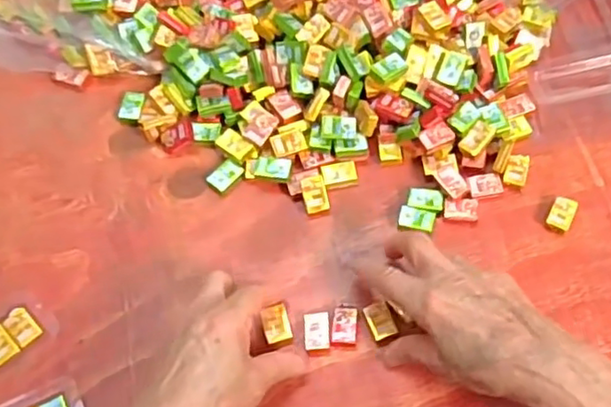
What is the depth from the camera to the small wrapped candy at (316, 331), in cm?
41.4
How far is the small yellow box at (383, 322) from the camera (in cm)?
42.0
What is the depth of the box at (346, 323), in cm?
41.6
